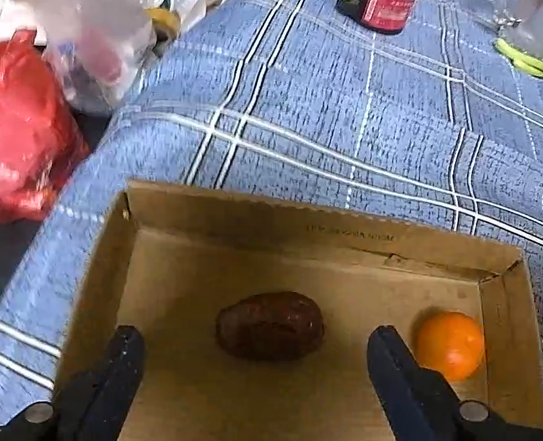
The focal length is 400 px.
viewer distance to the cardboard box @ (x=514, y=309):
18.0 cm
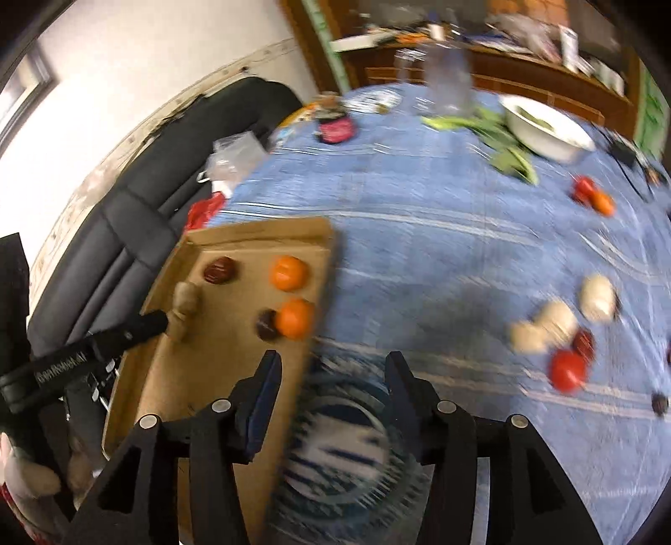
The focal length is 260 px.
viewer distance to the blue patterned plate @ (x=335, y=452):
15.8 cm
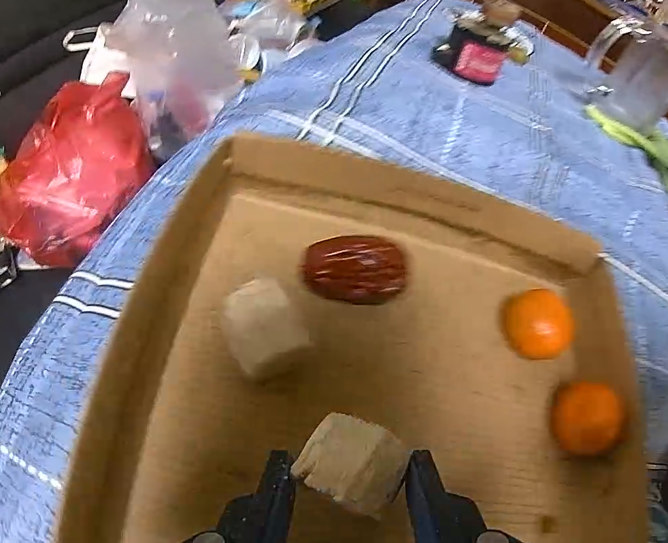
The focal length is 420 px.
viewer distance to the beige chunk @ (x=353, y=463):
9.8 cm
